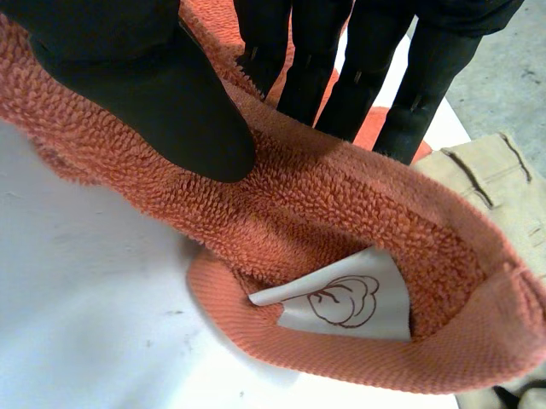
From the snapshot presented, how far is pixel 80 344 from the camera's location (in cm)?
9.8

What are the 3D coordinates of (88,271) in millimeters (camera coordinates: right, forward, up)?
(-58, 107, -22)

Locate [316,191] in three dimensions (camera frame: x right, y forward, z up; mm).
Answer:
(14, 103, 3)

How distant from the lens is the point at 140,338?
0.109m

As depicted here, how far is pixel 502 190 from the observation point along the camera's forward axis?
0.242 metres

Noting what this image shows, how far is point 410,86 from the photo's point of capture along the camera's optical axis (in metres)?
0.124

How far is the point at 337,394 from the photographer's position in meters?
0.154

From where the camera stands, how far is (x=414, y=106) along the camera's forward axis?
12.6 centimetres

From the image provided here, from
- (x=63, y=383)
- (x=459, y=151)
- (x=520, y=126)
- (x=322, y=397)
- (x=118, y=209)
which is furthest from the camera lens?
(x=520, y=126)

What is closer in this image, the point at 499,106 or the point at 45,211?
the point at 45,211

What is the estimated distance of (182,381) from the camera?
11.3 cm

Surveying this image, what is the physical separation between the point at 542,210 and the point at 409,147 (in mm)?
270

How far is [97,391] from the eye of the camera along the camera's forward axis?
0.096m

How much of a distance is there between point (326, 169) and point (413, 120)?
5.0 cm

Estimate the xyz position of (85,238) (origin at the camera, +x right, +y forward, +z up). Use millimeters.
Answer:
(-61, 110, -12)

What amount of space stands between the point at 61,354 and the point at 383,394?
0.506 ft

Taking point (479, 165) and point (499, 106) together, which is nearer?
point (479, 165)

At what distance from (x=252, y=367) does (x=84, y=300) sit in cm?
6.8

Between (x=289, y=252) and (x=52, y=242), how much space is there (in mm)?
77

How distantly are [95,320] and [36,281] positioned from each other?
20mm

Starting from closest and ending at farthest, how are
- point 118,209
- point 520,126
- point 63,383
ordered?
point 63,383 < point 118,209 < point 520,126

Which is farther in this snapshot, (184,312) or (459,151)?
(459,151)

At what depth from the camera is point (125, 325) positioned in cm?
10.8
